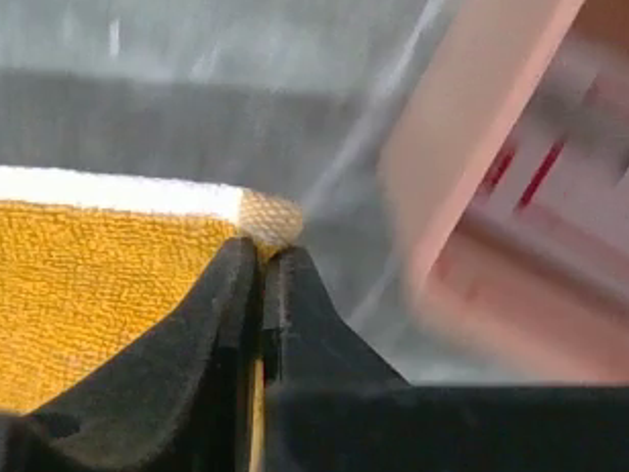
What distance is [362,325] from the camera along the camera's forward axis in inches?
7.25

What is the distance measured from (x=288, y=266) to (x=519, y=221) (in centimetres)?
5.3

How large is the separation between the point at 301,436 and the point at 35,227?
0.141 meters

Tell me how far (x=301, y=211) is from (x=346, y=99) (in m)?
0.024

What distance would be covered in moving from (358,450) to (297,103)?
0.146 m

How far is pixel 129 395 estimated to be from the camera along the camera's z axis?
0.277ft

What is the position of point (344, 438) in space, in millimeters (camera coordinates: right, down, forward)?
(1, 7, 34)

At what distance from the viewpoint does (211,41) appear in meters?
0.173

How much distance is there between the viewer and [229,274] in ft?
0.407

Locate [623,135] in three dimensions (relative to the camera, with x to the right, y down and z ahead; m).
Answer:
(0.056, -0.018, 0.160)

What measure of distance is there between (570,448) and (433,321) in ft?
0.497

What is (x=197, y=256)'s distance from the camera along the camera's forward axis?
16.4 centimetres

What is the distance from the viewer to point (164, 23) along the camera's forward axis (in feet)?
0.565

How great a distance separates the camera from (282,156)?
0.177 meters

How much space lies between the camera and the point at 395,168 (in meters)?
0.161

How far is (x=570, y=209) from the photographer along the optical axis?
162mm

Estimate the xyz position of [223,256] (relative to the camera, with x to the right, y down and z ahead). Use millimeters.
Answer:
(-14, 3, 135)
